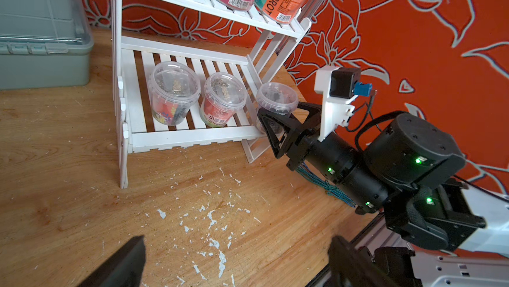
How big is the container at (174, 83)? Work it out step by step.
True span ≈ 8.5 cm
Edge pixels: (152, 115), (188, 67)
Span in the image = √((188 - 152)² + (115 - 67)²) = 60 px
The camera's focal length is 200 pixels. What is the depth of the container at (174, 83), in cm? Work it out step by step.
Distance = focal length × true span / span in the image = 200 × 8.5 / 60 = 28.3 cm
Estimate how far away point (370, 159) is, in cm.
25.1
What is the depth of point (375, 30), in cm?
64.2
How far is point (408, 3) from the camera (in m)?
0.57
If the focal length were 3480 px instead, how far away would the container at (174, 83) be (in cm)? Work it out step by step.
Distance = focal length × true span / span in the image = 3480 × 8.5 / 60 = 493.0 cm
